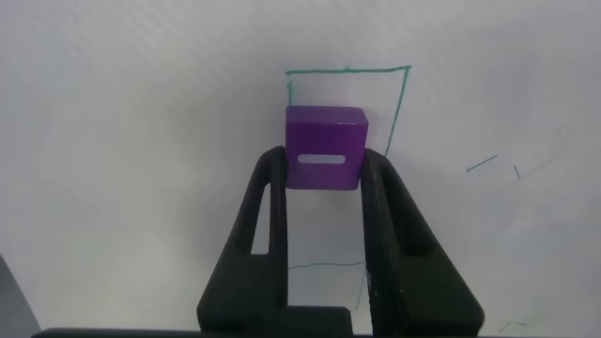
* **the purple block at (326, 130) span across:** 2.9cm
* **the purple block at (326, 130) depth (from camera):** 11.0cm
